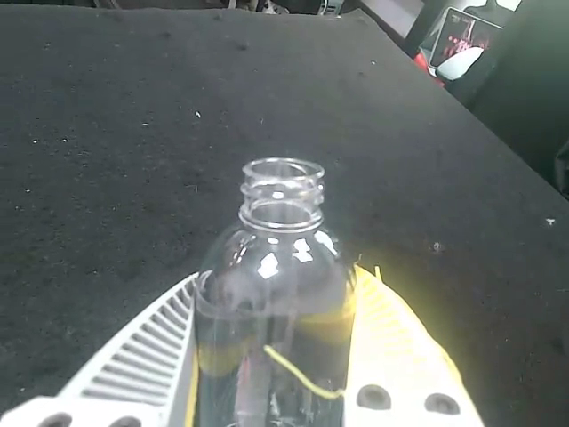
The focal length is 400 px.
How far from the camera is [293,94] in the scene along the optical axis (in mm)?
458

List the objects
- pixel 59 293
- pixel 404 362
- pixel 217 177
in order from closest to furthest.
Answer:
1. pixel 404 362
2. pixel 59 293
3. pixel 217 177

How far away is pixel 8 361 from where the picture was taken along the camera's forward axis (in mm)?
199

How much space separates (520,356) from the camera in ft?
0.83

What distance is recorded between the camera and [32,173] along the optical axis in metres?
0.30

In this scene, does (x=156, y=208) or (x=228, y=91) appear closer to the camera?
(x=156, y=208)

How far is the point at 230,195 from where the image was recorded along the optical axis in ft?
1.04

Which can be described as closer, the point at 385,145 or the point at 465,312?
the point at 465,312

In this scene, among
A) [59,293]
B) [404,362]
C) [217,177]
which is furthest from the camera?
[217,177]

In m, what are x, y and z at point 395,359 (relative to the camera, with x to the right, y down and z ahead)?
(0.025, 0.032, 0.090)

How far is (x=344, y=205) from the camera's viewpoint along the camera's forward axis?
0.33 metres

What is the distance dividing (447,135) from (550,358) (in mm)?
273

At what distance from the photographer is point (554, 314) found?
283 millimetres

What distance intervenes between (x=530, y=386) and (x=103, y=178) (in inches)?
12.55

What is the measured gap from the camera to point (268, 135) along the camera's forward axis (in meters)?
0.39

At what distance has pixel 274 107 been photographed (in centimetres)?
42.8

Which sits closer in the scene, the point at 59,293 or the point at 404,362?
the point at 404,362

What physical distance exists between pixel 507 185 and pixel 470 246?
0.396 ft

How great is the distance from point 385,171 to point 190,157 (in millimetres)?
180

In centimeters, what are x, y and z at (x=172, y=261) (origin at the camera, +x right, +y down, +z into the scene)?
(-7.3, 2.9, 26.1)

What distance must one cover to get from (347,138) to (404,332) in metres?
0.34

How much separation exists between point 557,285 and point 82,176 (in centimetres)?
37.0

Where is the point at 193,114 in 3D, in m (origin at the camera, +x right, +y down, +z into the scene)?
(-0.088, -0.099, 0.390)
